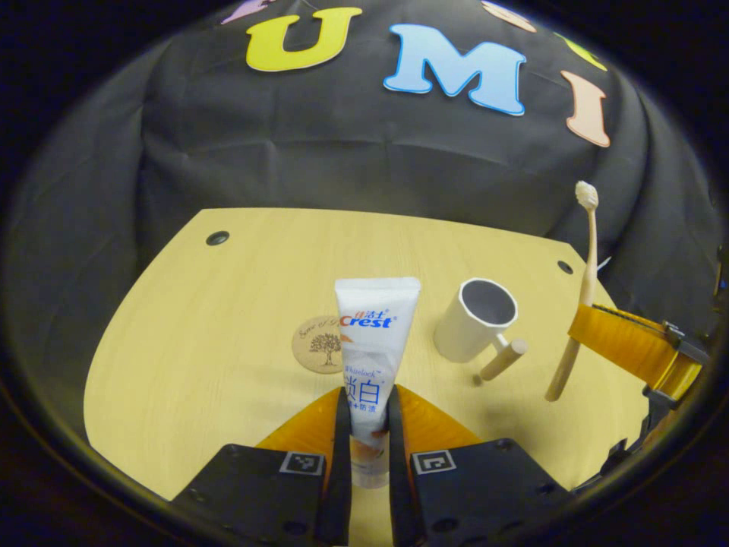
Could you estimate how far the toothpaste at pixel 374,343 is from the camera?
[A] 48 millimeters
[B] 96 millimeters
[B]
From this vantage point, how far off is the coaster at pixel 320,344?
[A] 321 millimeters
[B] 162 millimeters
[C] 82 millimeters
[A]
Do you think the cup at pixel 475,319 or the bench at pixel 200,333 is closer to the camera?
[A] the cup
[B] the bench
[A]
For this photo, is the surface at 473,271 or the surface at 291,174 closer to the camera?
[A] the surface at 473,271
[B] the surface at 291,174
[A]
